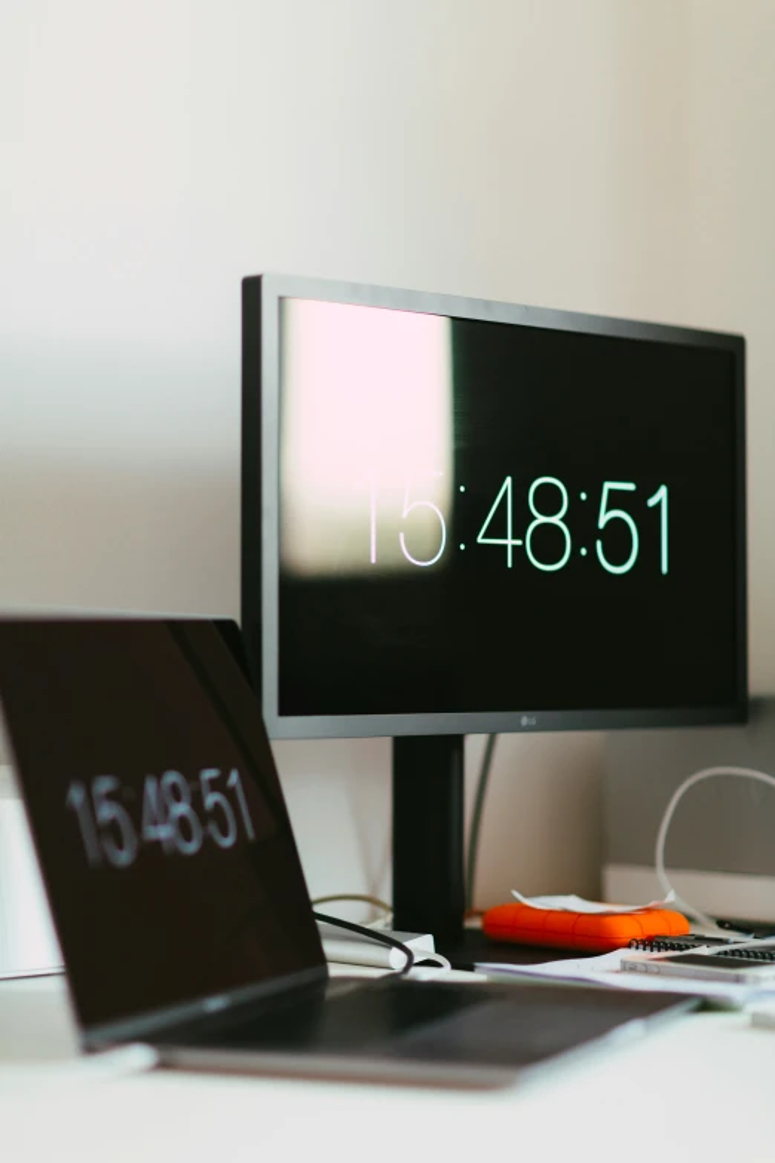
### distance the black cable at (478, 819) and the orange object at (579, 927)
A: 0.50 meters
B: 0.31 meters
B

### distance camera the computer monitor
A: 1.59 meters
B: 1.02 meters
A

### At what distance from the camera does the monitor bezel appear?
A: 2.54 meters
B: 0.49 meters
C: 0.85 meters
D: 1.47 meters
D

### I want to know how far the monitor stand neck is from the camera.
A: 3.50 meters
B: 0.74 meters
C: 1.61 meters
C

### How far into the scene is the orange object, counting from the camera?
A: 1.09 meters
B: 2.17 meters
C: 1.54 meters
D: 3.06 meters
C

